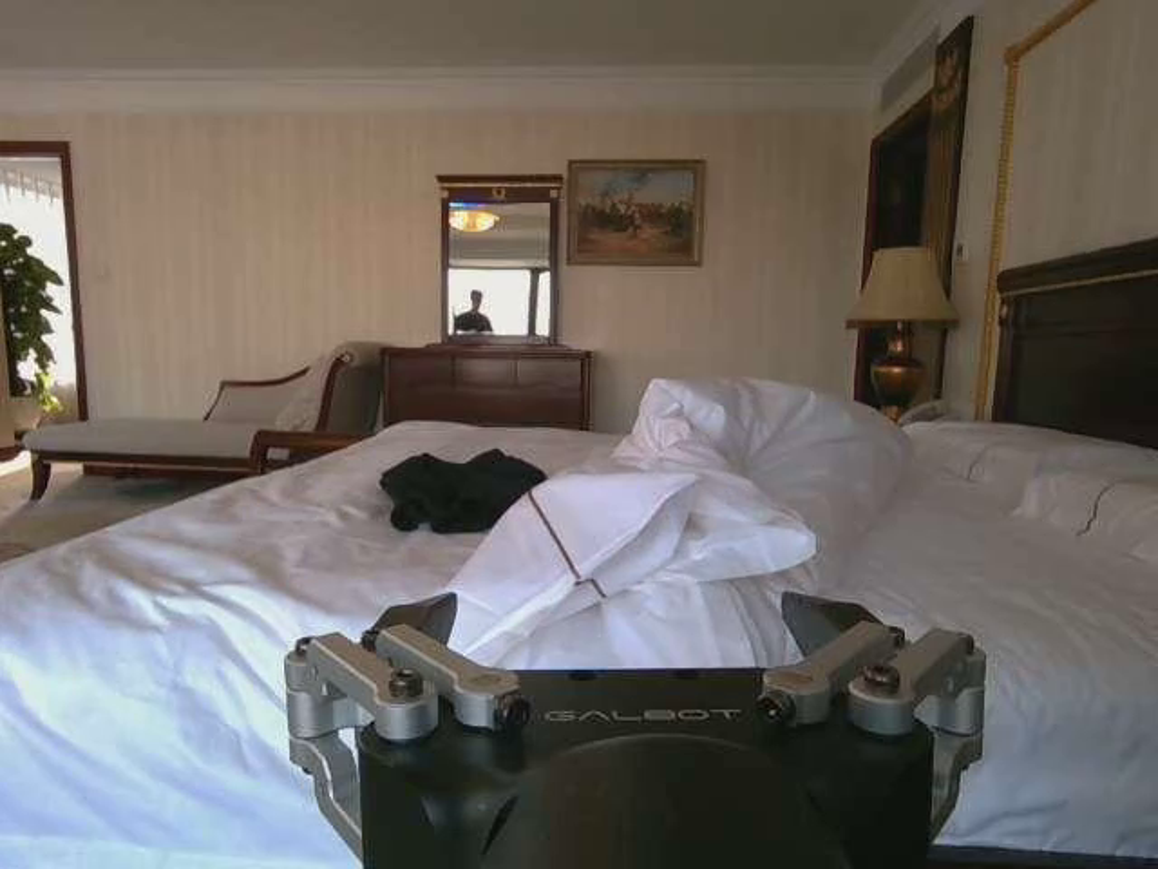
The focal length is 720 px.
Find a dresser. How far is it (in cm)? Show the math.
Position in the image: (480, 384)
Endpoints: (383, 383), (588, 387)
Apparent span = √((588 - 383)² + (387 - 383)²) = 205 px
Physical span ≈ 109.9 cm
Depth = focal length × physical span / apparent span = 720 × 109.9 / 205 = 386.0 cm
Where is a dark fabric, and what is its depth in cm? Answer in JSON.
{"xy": [453, 496], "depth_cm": 116.4}
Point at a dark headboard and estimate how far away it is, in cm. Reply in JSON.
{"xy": [1079, 315], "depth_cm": 204.4}
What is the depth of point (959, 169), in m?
2.891
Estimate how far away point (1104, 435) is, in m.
1.921
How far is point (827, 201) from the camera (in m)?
4.045
